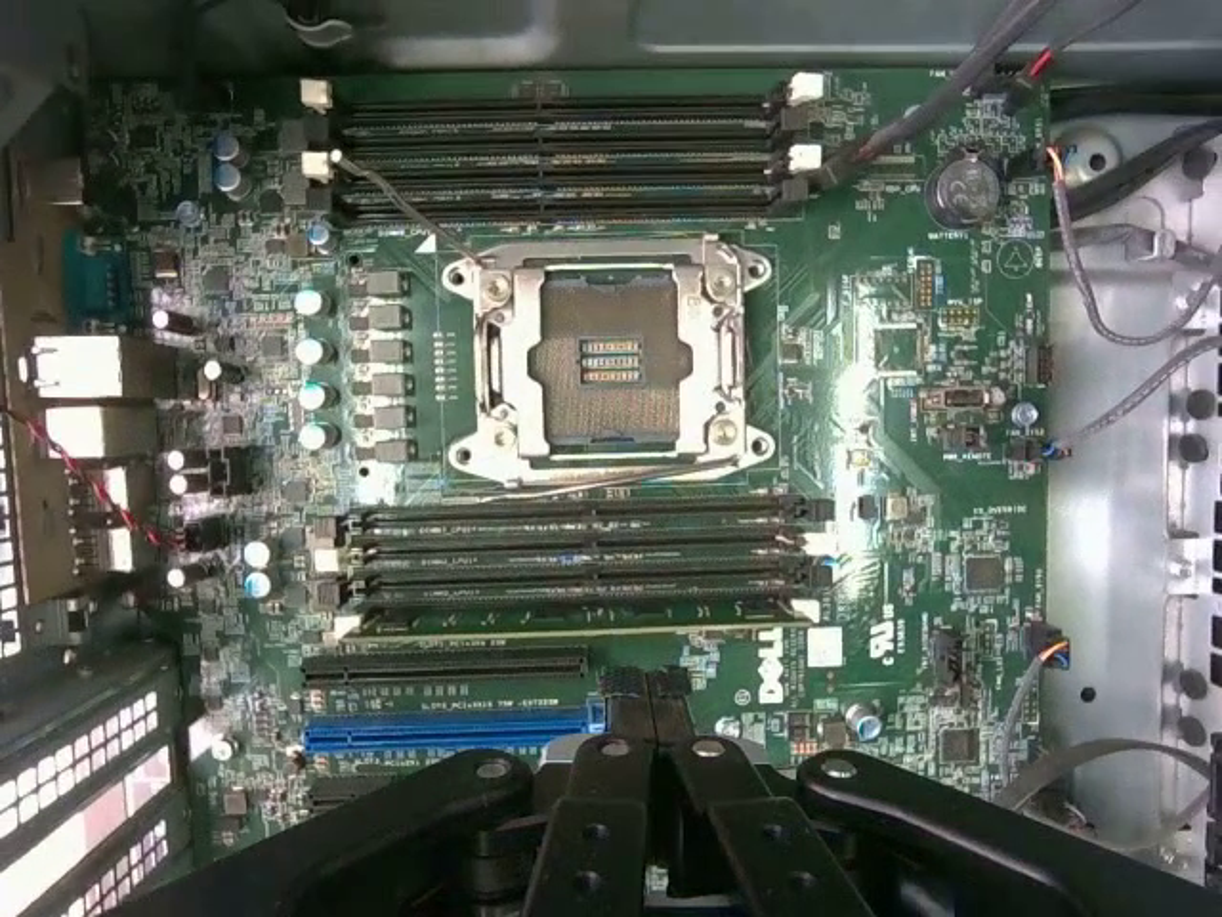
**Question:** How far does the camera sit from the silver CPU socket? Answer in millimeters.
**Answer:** 237 millimeters.

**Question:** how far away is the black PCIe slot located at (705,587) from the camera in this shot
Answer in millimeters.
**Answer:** 242 millimeters.

